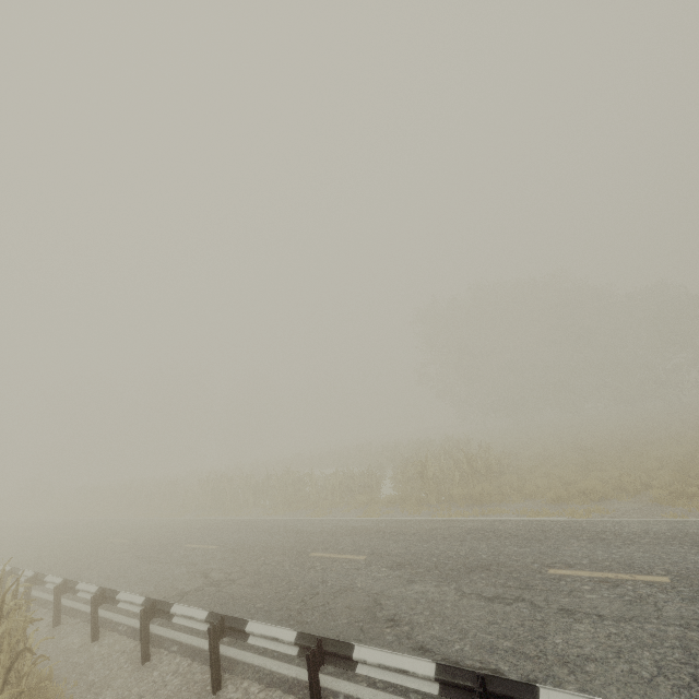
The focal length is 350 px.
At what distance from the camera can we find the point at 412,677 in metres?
3.93

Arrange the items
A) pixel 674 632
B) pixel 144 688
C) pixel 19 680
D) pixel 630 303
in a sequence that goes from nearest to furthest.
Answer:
pixel 674 632 → pixel 19 680 → pixel 144 688 → pixel 630 303

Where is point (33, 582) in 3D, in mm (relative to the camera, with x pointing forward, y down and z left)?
(9562, 6380, 8651)

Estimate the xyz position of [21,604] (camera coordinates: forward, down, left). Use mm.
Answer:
(6230, 4546, 5851)

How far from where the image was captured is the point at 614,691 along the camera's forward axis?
12.7 ft

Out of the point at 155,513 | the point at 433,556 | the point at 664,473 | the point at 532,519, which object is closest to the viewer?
the point at 433,556

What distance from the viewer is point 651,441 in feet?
57.6

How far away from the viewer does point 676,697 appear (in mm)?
3691

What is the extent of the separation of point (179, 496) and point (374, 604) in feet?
82.0

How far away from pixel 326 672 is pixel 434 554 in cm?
398

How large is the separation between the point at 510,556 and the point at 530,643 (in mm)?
2860

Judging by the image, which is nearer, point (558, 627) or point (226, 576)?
point (558, 627)

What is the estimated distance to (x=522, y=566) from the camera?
6.95 metres

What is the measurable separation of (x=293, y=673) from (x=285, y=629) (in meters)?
0.79

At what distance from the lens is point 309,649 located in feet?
15.5

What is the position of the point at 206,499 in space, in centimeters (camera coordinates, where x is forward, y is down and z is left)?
(2086, 896, 851)

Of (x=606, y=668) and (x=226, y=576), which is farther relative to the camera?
(x=226, y=576)

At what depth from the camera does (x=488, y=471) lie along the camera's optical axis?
14406mm

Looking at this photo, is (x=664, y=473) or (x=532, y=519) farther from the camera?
(x=664, y=473)
